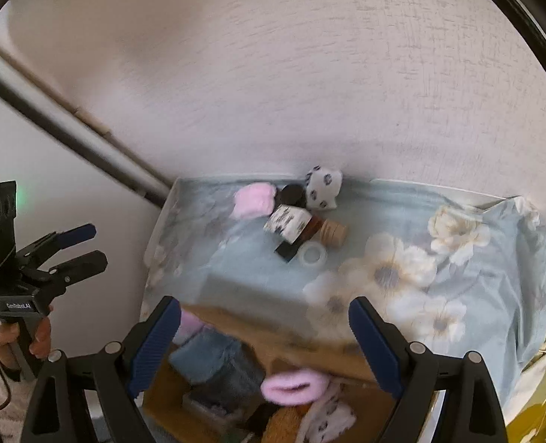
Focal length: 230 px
How far does point (334,367) lie from the point of view of this shot (cm)?
The camera is 17cm from point (334,367).

How far is point (108,134) located from point (334,367) (cm)?
Around 50cm, point to point.

Where along the depth axis is point (274,77), counting from the camera (cm)?
That's 19cm.

Is point (243,222) farther from the camera than point (203,341)? Yes or no?
yes

For this image, determine the depth of point (234,125). Give it in cm.
About 27cm.

